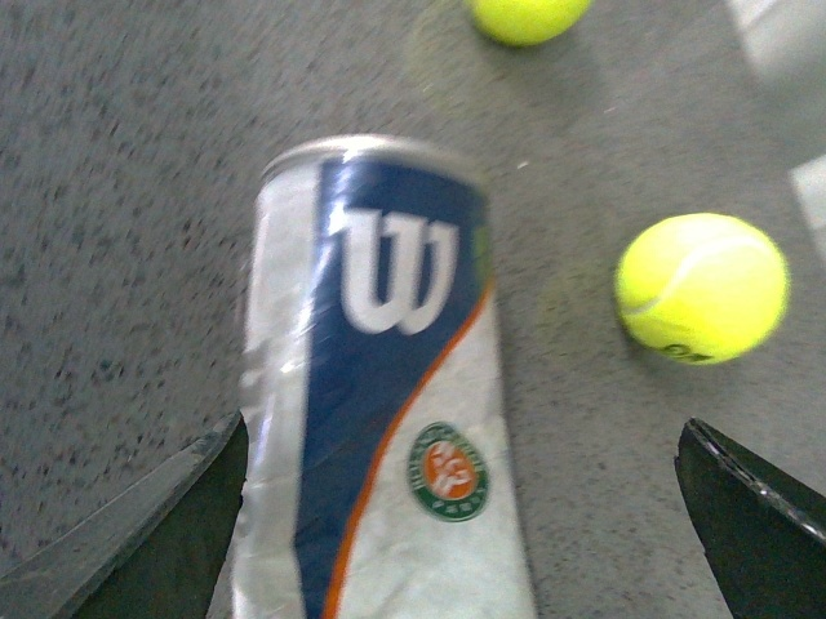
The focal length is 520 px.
Prompt: Which way is the can at (377, 515) from the fingertips, left or right, and how far? Tell me briefly.
Response: Roughly 17 mm left.

Prompt: Is the can at (377, 515) higher or lower than the gripper's aim point in the wrist camera, and by what distance? Tell me briefly.
Response: Nudge it 42 mm down.

Prompt: How far does the hand have to reach forward to get level with the can at (377, 515)? Tell me briefly.
Response: Roughly 14 mm ahead of the tips.

